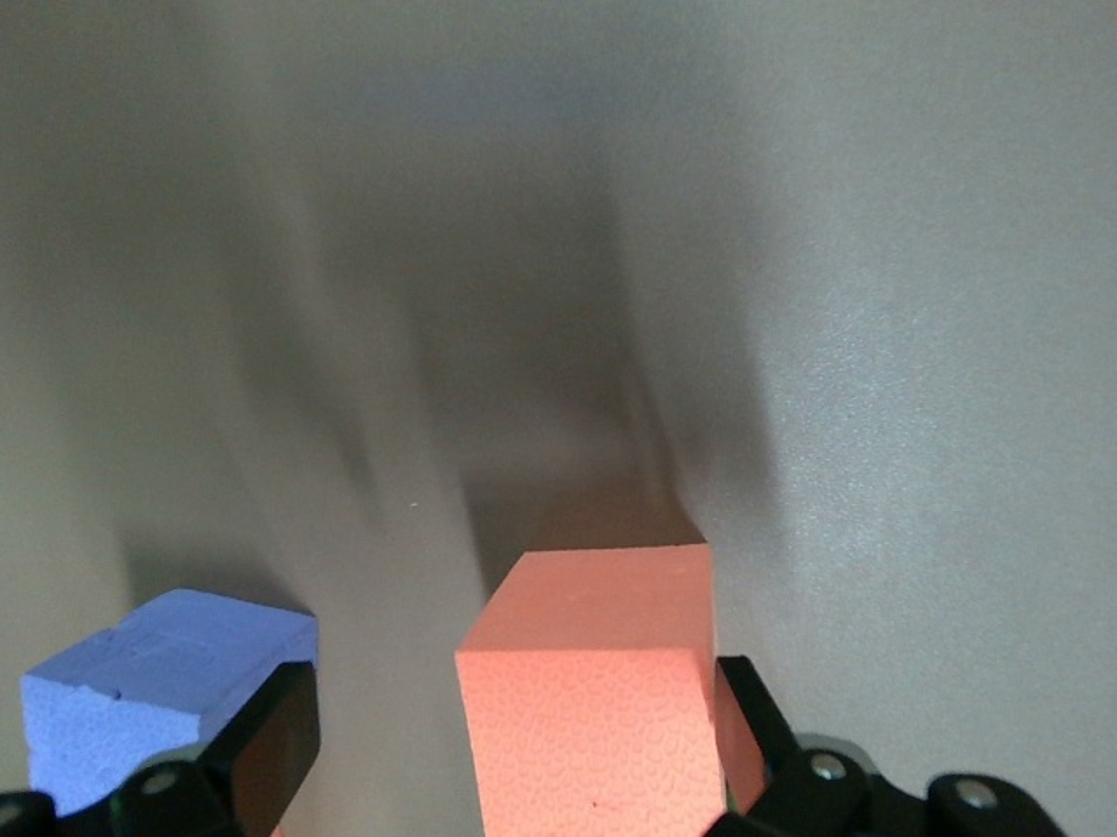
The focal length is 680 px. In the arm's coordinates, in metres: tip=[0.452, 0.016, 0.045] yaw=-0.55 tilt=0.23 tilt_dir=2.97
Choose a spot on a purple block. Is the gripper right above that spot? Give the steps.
Purple block: at (152, 684)
Spot straight below the gripper: (518, 666)
Offset right in the image ~ -0.108 m
Offset up in the image ~ -0.018 m
Image right, in the arm's axes = (cos(yaw), sin(yaw)) = (cos(-0.55), sin(-0.55)) = (0.853, -0.523)
Image up, in the arm's axes = (-sin(yaw), cos(yaw)) = (0.523, 0.853)
Move = offset right * image right + offset up * image up = -0.108 * (0.853, -0.523) + (-0.018) * (0.523, 0.853) = (-0.102, 0.041) m
Target = tip + move = (0.452, 0.016) + (-0.102, 0.041) = (0.350, 0.057) m
Length of the move = sqrt((-0.102)**2 + 0.041**2) = 0.110 m
Lined up (within 0.02 m)? 0.110 >= 0.02, so no
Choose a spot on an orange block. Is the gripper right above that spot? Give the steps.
Orange block: at (587, 658)
Spot straight below the gripper: (518, 666)
Offset right in the image ~ 0.018 m
Offset up in the image ~ 0.007 m
Image right, in the arm's axes = (cos(yaw), sin(yaw)) = (cos(-0.55), sin(-0.55)) = (0.853, -0.523)
Image up, in the arm's axes = (-sin(yaw), cos(yaw)) = (0.523, 0.853)
Move = offset right * image right + offset up * image up = 0.018 * (0.853, -0.523) + 0.007 * (0.523, 0.853) = (0.019, -0.003) m
Target = tip + move = (0.452, 0.016) + (0.019, -0.003) = (0.471, 0.013) m
Length of the move = sqrt(0.019**2 + (-0.003)**2) = 0.019 m
Lined up (within 0.02 m)? 0.019 < 0.02, so yes
